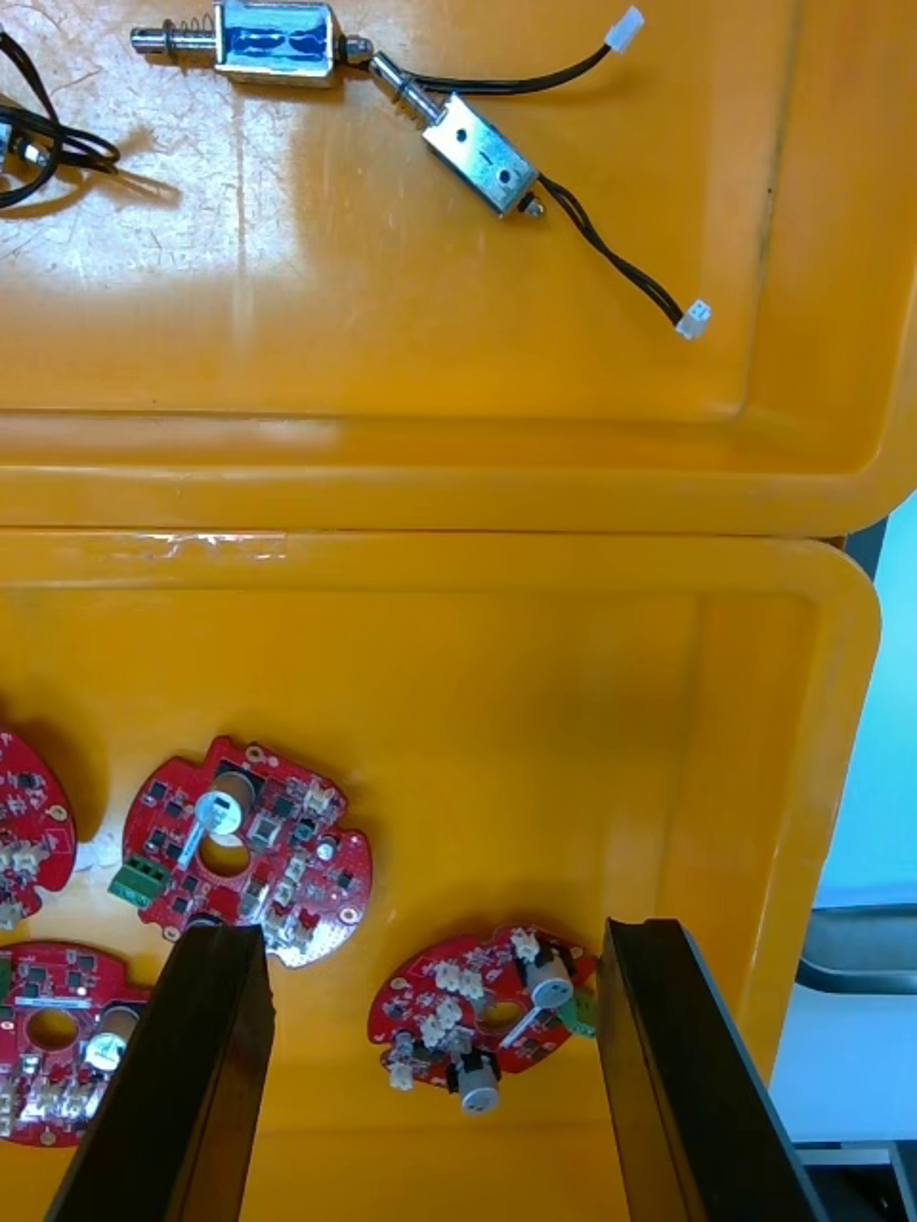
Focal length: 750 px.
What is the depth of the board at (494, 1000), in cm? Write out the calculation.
Physical span ≈ 9.1 cm
Endpoints: (390, 1079), (569, 945)
Span in the image = √((569 − 390)² + (1079 − 945)²) = 224 px
Depth = focal length × physical span / span in the image = 750 × 9.1 / 224 = 30.5 cm
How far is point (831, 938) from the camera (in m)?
0.29
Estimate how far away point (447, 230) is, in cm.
21.4
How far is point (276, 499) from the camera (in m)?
0.17
